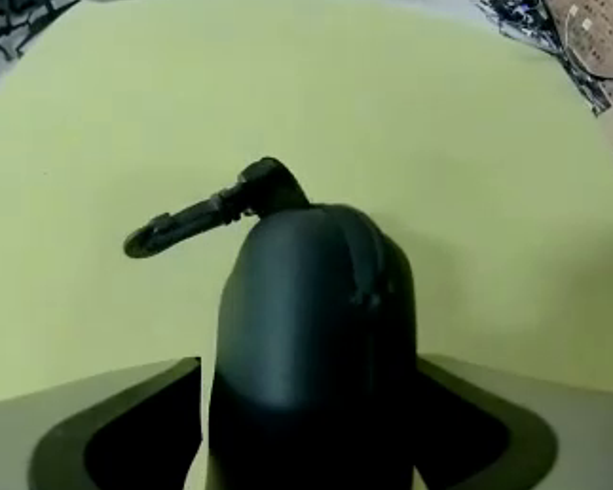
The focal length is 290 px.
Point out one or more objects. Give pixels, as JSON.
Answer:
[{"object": "black case", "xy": [312, 295]}, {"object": "thin black clip", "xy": [196, 221]}, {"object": "yellow-green table", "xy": [69, 126]}]

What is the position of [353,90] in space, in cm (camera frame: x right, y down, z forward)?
(5.6, -17.8, 29.8)

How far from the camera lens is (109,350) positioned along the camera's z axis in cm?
16.7

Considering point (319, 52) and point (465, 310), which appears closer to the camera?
point (465, 310)

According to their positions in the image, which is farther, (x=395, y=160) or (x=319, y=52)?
(x=319, y=52)

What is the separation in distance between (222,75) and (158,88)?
75mm

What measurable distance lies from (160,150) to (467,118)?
345 millimetres

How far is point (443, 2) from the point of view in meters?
2.029

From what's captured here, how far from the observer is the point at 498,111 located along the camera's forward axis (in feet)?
1.056

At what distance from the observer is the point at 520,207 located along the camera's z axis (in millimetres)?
255

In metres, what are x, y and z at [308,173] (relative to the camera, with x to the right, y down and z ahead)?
(0.002, -0.061, 0.241)

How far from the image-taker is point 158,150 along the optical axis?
0.230 meters

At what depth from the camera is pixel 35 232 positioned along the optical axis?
7.24 inches

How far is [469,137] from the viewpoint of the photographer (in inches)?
11.29

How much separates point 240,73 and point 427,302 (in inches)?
12.08

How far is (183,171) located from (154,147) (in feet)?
0.140

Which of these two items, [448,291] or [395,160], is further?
[395,160]

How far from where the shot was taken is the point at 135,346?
17.1 centimetres
